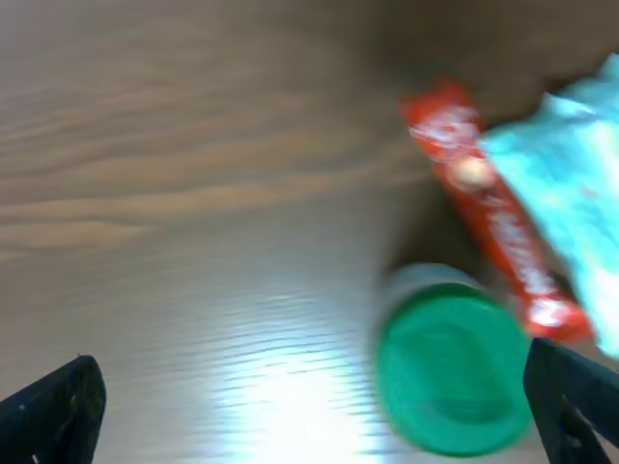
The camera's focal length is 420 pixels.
The way the jar at (449, 378) must go, vertically in the frame, to land at the pale blue packet at (617, 193) is up.
Moving the red bar at (488, 221) over to the pale blue packet at (617, 193) requires a horizontal shift in the frame to the right.
To avoid the jar at (449, 378), the gripper should sidestep left.
the on-screen vertical direction for getting the red bar at (488, 221) to the jar at (449, 378) is down
